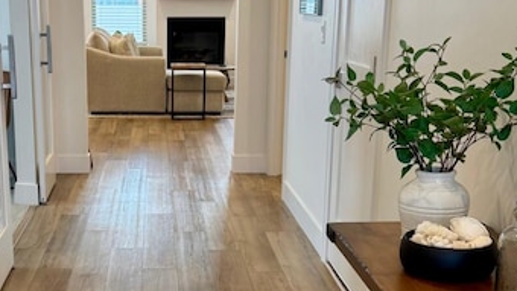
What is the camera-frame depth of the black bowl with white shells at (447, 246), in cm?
179.3
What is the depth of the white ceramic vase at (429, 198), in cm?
194.4
